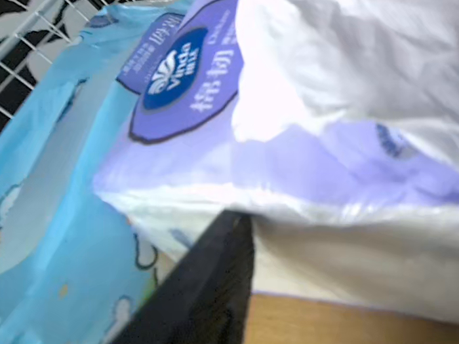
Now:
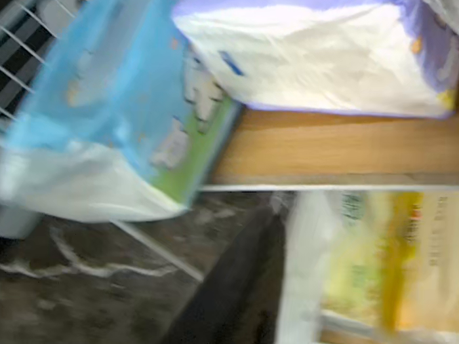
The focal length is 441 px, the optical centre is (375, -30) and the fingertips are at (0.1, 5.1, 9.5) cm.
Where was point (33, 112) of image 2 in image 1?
out of view
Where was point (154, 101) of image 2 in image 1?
[83, 291]
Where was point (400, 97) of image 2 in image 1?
[451, 305]
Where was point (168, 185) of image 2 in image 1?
out of view
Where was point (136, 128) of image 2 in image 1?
out of view
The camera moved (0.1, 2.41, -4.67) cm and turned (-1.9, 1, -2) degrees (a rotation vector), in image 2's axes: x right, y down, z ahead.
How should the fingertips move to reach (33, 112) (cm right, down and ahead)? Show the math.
In image 1: out of view, so can't triangulate
Estimated depth ≈ 16.6 cm
Right of the camera ≈ -12.9 cm
Down from the camera ≈ 5.0 cm
Offset = (right, down, depth) - fingertips = (-12.9, 5.0, 16.6) - (0.1, 5.1, 9.5) = (-13.0, -0.1, 7.1) cm
Would closing now pinch that exact spot? no
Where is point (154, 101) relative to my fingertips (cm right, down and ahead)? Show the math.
In image 1: (83, 291)
Lens distortion: small
Corrected for the turn = (83, 291) rotated by (1.9, -1, 2) degrees = (68, 262)
Parallax in y = 262 - 101 = 161 px
Pixels from centre = 262 - (-30) = 292 px
Depth = (focal length * move down - pixels from centre * move ahead) / parallax = (441 * 2.41 - 292 * (-4.67)) / 161 = (1062.81 - (-1363.64)) / 161 = 2426.45 / 161 = 15.1 cm
Right of the camera ≈ -7.5 cm
Down from the camera ≈ 4.2 cm
Offset = (right, down, depth) - fingertips = (-7.5, 4.2, 15.1) - (0.1, 5.1, 9.5) = (-7.6, -0.9, 5.6) cm
Would closing now pinch that exact spot? no
